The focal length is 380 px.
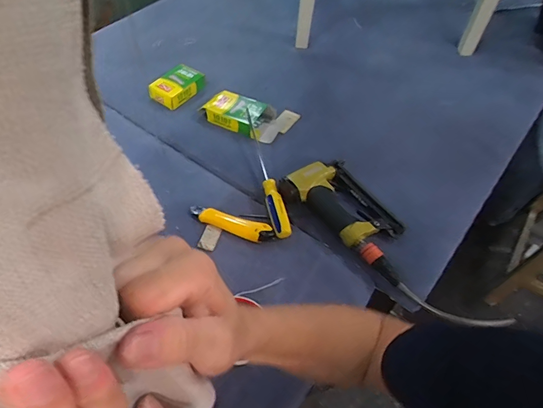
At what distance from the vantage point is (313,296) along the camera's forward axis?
0.622 m

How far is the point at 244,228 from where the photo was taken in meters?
0.670

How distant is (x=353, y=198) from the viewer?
2.302 ft

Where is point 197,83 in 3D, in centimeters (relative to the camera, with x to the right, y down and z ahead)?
(-17.1, -27.9, 87.8)

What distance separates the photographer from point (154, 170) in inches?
29.30

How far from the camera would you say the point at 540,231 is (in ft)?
6.573

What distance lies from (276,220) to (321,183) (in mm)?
103

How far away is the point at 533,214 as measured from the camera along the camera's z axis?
1.590 metres

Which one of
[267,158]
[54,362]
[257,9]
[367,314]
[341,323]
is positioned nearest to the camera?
[54,362]

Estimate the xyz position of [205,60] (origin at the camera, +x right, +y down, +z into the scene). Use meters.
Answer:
(-0.174, -0.378, 1.002)

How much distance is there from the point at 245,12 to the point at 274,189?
767mm

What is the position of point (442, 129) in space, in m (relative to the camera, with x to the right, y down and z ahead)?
(0.392, -0.171, 0.928)

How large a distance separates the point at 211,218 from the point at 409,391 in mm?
424

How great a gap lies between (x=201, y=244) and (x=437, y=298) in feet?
4.659

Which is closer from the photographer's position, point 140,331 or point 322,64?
point 140,331

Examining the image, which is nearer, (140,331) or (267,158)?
(140,331)

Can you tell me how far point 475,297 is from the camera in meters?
1.729

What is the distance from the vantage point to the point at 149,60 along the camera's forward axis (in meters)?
0.964

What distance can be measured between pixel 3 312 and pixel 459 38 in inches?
51.69

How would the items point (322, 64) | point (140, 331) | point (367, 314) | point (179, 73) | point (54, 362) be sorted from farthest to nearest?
point (322, 64) > point (179, 73) > point (367, 314) > point (140, 331) > point (54, 362)

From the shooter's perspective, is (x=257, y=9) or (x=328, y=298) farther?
(x=257, y=9)

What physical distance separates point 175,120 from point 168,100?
0.155 ft

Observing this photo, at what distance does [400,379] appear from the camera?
14.94 inches
